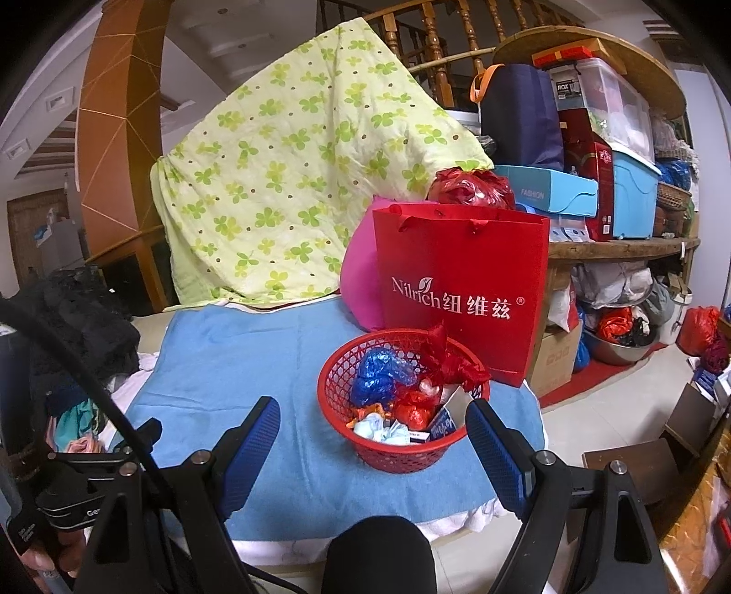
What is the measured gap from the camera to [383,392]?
42.5cm

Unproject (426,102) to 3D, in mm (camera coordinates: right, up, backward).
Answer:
(205, 797, -775)

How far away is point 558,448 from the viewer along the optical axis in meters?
0.758

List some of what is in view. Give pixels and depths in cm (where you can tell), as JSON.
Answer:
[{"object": "red mesh basket", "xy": [346, 379]}, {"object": "pink cushion", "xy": [360, 287], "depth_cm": 75.2}, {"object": "blue wrapper", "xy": [381, 374], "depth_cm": 43.4}, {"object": "green clover quilt", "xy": [292, 192], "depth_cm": 113.0}, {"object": "blue towel", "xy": [256, 360], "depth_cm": 70.5}, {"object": "red paper bag", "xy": [462, 292], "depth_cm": 46.9}]

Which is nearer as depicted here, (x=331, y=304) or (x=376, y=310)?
(x=376, y=310)

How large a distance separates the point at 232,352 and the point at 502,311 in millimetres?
714

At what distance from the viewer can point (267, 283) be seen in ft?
3.634

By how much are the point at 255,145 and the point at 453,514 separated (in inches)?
57.19

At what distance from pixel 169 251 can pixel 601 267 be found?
1.993 metres

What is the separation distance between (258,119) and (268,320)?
0.950 metres

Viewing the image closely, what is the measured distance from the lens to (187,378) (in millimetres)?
658

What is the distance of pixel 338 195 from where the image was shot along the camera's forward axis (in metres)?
1.079

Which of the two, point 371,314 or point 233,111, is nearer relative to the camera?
point 371,314

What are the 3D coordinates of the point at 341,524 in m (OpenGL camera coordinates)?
(-0.044, -0.303, -0.339)

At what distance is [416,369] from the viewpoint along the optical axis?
461 millimetres

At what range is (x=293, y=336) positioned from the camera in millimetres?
799

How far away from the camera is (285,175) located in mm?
1096
